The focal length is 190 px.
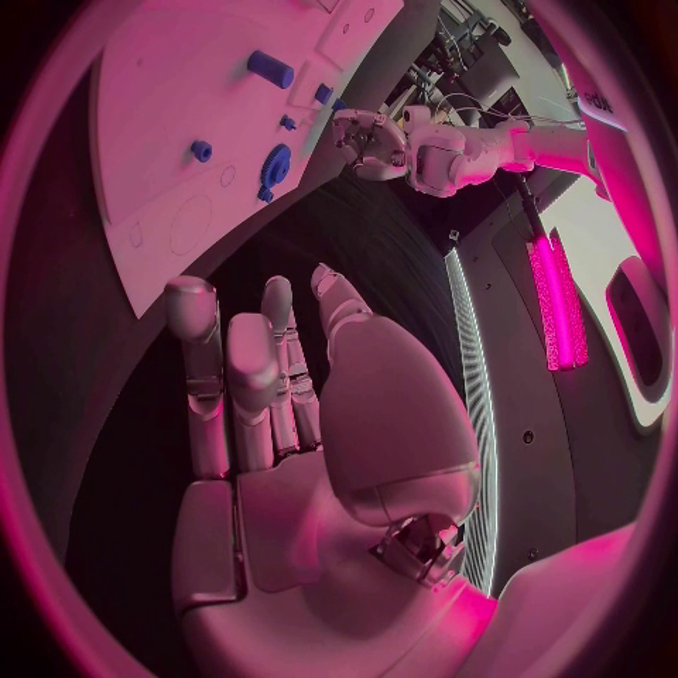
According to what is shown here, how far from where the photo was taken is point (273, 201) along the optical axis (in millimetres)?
342

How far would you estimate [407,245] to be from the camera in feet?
5.914

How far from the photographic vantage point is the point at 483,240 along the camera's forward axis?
194.0 centimetres

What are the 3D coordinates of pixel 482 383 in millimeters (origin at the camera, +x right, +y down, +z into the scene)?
(1169, 282, 1217)

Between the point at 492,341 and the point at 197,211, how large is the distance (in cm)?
189.8

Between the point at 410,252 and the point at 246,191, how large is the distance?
186.1cm

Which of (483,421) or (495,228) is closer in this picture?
(483,421)

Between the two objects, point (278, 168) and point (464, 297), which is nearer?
point (278, 168)

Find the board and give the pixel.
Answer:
(170, 127)

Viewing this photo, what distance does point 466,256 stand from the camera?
211.8 centimetres

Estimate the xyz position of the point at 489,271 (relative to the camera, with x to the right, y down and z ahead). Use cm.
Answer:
(173.2, -59.7, 165.6)

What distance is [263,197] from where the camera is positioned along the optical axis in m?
0.259

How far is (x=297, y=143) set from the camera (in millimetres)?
254

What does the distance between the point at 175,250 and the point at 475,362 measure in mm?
1850

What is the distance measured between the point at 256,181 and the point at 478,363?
1.767 m

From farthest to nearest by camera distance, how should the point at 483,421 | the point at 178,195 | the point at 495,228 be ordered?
the point at 495,228
the point at 483,421
the point at 178,195

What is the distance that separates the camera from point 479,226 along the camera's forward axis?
212.1 centimetres

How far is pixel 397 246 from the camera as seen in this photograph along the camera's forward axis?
163.2cm
